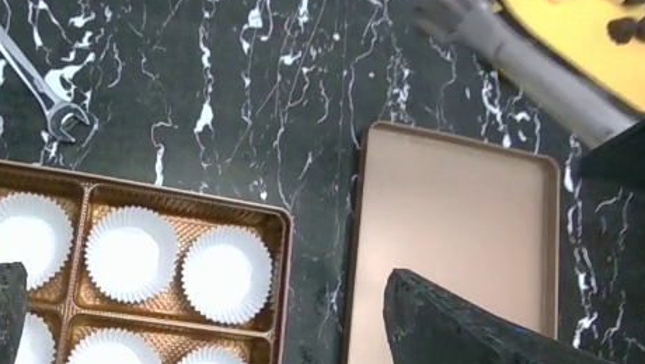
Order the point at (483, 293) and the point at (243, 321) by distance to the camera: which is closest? Closer: the point at (243, 321)
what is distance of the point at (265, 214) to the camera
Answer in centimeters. 48.3cm, roughly.
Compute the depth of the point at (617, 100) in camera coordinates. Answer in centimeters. I'd estimate 35.7cm.
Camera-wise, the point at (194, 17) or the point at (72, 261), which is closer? That's the point at (72, 261).
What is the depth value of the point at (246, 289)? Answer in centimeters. 47.2cm.
